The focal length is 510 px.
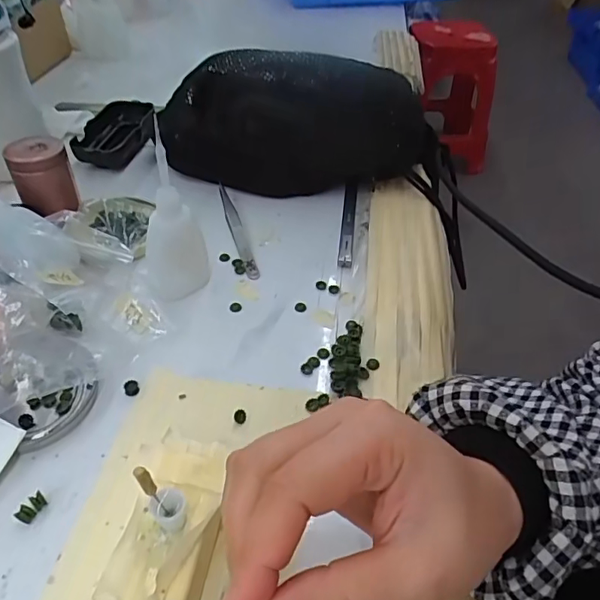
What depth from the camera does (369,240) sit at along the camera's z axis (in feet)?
1.386

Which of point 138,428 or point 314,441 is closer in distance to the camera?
point 314,441

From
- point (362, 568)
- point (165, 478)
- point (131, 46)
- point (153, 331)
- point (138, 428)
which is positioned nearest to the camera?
point (362, 568)

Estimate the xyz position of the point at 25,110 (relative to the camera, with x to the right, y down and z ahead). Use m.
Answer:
(-0.253, -0.174, 0.468)

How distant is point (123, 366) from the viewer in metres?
0.319

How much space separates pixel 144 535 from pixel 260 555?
9.0cm

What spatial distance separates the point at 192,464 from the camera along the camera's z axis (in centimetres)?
24.3

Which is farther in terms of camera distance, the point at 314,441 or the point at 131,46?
the point at 131,46

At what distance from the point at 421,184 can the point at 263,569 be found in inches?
14.85

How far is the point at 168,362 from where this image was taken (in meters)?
0.324

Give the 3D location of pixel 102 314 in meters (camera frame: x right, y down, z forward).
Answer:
(-0.137, 0.010, 0.354)

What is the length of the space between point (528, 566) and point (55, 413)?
260 mm

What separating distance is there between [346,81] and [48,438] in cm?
34.0

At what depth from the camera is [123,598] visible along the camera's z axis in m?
0.198

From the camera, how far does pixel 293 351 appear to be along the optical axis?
13.43 inches

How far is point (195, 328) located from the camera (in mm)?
346

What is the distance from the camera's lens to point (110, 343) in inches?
13.01

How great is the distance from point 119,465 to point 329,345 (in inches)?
5.87

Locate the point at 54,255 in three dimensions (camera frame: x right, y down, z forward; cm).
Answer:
(-17.2, -3.1, 35.6)

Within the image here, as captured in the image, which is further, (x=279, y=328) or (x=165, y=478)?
(x=279, y=328)

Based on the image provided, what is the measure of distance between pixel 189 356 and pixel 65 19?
0.634 meters

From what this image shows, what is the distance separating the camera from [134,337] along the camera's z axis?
33.9 centimetres

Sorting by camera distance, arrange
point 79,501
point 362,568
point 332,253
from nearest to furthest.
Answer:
point 362,568
point 79,501
point 332,253
